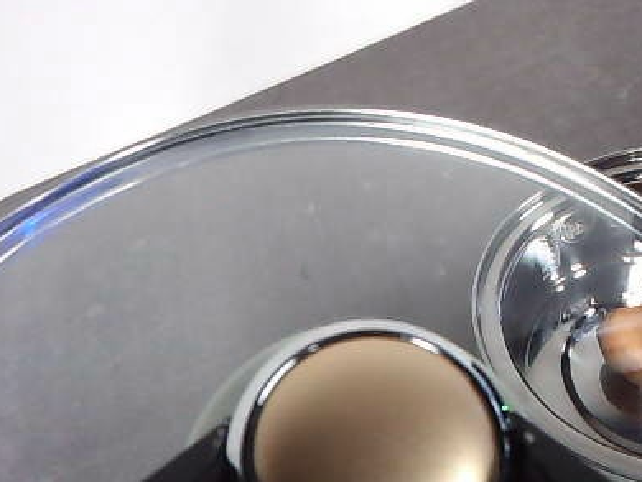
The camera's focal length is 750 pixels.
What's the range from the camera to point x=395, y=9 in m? ~0.871m
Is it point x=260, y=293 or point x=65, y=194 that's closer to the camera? Point x=65, y=194
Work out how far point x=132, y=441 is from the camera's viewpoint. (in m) ~0.626m
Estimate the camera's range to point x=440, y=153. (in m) ~0.210m
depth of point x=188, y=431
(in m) ~0.614m
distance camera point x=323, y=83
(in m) ~0.879m
